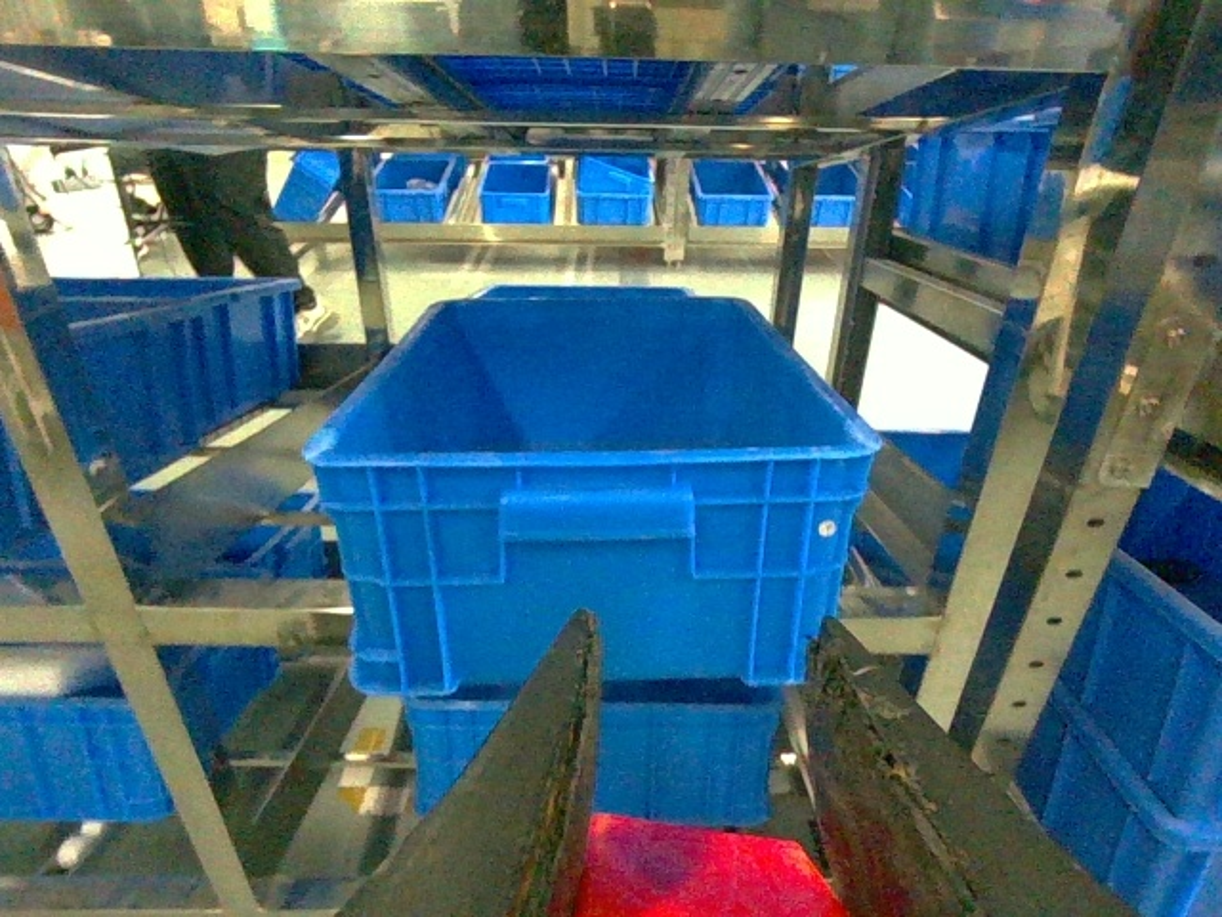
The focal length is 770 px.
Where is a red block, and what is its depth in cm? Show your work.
Location: (688, 868)
Edges: (585, 865), (814, 865)
Size in the image = 814 - 585 = 229 px
Actual size ≈ 2.6 cm
Distance = focal length * actual size / size in the image = 770 * 2.6 / 229 = 8.7 cm
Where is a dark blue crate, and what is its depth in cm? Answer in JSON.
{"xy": [594, 497], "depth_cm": 41.1}
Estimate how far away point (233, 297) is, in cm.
101.4
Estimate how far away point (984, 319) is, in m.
0.772
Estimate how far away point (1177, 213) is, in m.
0.468
